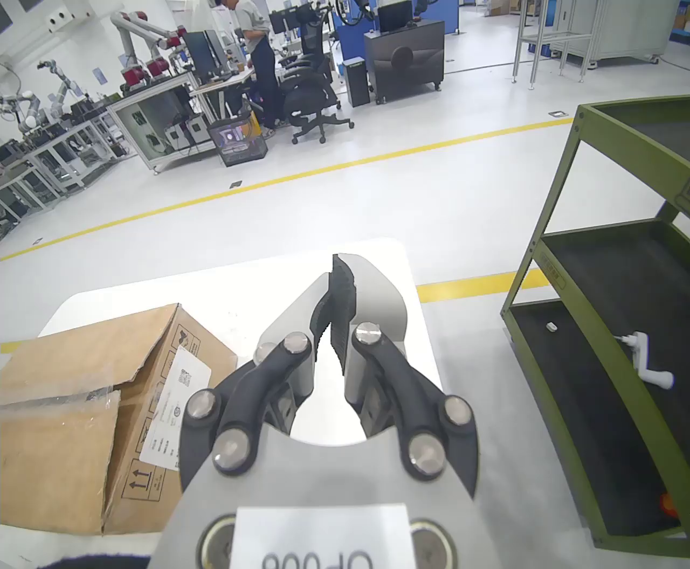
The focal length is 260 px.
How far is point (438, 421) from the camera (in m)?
0.066
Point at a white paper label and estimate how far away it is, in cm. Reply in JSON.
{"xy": [187, 376], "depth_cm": 33.9}
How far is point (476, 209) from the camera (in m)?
1.377
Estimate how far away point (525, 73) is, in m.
2.505
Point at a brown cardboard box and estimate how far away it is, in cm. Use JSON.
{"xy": [73, 473], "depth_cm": 19.7}
